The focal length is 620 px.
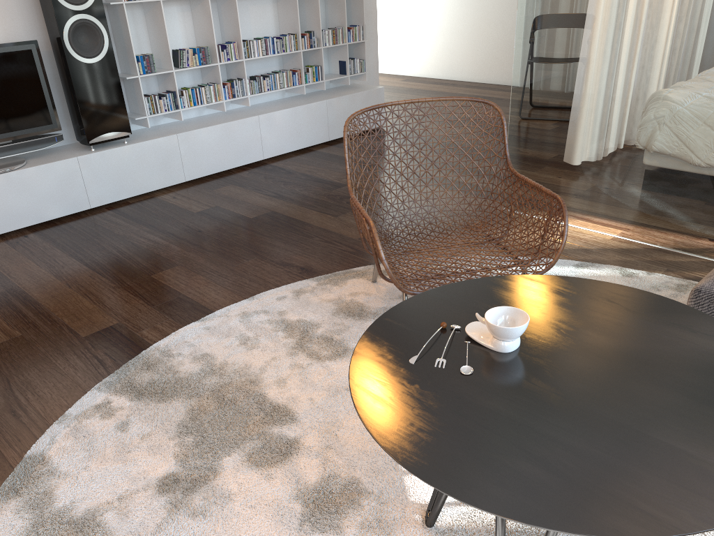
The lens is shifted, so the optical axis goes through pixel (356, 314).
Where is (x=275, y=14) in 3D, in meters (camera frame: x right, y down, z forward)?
(-0.59, -2.19, 4.51)

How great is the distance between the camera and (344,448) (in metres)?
1.73

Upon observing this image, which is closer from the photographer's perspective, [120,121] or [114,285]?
[114,285]

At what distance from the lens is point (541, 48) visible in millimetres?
2875

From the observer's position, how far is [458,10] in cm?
675

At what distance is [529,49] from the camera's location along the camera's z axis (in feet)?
9.57

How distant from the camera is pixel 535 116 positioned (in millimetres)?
3022

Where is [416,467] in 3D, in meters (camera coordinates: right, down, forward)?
(0.10, 0.25, 1.01)

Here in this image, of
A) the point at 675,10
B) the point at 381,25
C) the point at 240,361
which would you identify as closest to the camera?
the point at 240,361

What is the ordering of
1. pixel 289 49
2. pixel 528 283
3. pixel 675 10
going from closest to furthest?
pixel 528 283, pixel 675 10, pixel 289 49

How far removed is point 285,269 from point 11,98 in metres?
1.86

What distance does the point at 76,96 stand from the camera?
341 cm

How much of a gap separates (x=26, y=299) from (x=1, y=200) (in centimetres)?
93

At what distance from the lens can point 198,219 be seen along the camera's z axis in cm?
345

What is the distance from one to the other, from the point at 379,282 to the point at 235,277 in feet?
2.16

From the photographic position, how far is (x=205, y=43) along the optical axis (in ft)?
13.4

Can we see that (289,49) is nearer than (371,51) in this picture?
Yes

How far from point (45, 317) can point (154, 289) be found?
0.44 m

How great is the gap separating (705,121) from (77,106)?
314cm

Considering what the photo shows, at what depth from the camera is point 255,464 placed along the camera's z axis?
170 cm

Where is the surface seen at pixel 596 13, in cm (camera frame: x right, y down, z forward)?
(103, -129, 265)

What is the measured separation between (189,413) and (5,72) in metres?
2.46
